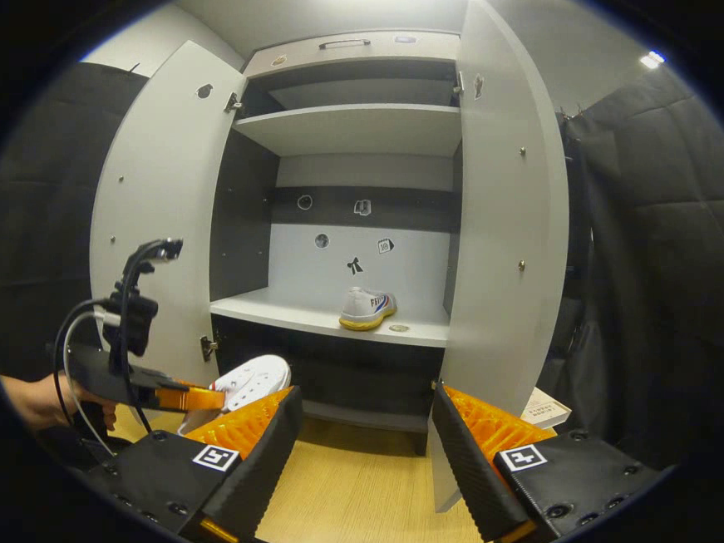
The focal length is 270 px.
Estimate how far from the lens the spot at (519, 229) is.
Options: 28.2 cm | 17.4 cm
17.4 cm

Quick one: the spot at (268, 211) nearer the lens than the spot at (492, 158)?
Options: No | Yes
No

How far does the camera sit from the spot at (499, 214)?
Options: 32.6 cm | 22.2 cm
22.2 cm

